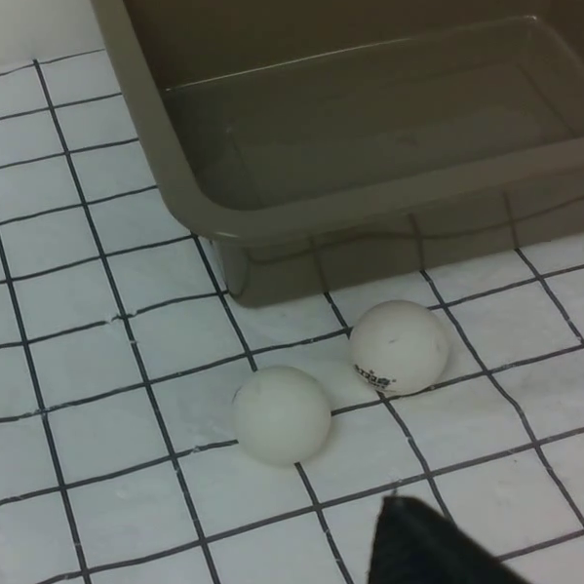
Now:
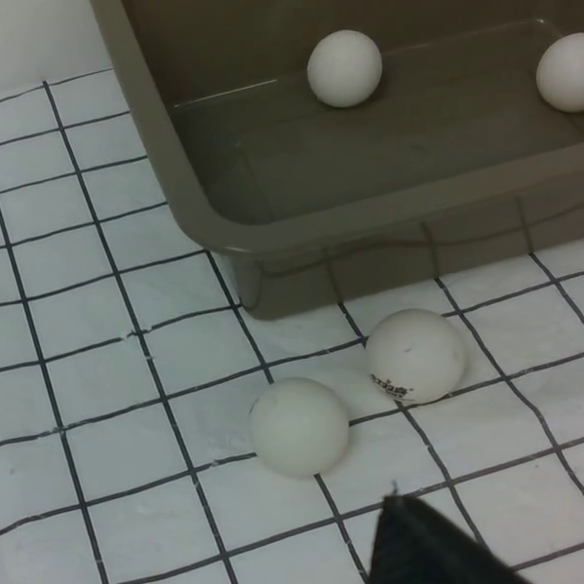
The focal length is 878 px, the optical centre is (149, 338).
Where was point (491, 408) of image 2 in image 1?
[472, 401]
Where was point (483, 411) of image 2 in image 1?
[463, 405]
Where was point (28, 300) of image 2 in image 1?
[13, 281]
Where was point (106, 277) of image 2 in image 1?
[93, 259]
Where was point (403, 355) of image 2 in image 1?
[387, 346]
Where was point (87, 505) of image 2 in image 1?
[66, 488]
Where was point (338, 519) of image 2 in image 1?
[317, 507]
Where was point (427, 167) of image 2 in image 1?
[416, 159]
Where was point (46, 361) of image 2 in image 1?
[29, 342]
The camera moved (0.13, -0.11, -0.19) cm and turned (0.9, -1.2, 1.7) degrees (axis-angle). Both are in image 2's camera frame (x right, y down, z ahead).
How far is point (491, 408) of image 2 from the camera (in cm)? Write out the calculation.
Match in image 1: (472, 401)
Lens distortion: small
With the camera's turn undone = (472, 401) rotated by (-0.9, 1.2, -1.7) degrees = (495, 405)
Shift in x = 495 - 491 = 4 px, too small to triangulate
Depth by eye: about 38.0 cm
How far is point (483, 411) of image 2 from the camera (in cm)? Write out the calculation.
Match in image 1: (463, 405)
Lens distortion: small
With the camera's turn undone = (463, 405) rotated by (-0.9, 1.2, -1.7) degrees = (486, 410)
Shift in x = 486 - 483 = 3 px, too small to triangulate
Depth by eye: about 37.9 cm
